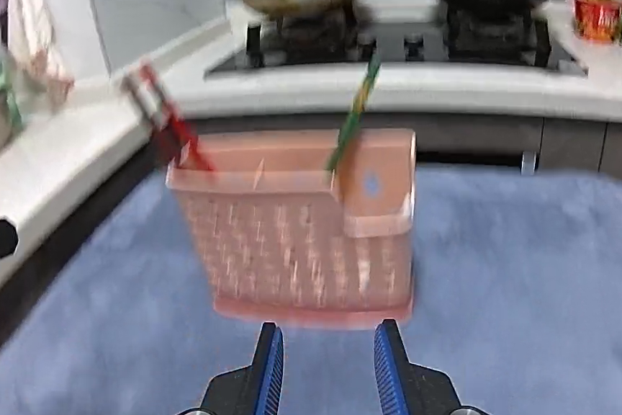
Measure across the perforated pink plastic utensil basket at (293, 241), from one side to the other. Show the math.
Physical size ≈ 16.5 cm
Opposite edges: (290, 132), (290, 323)
Size in pixels = 323 - 132 = 191 px
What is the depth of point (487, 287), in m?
0.393
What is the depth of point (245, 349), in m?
0.373
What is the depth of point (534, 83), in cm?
66.1
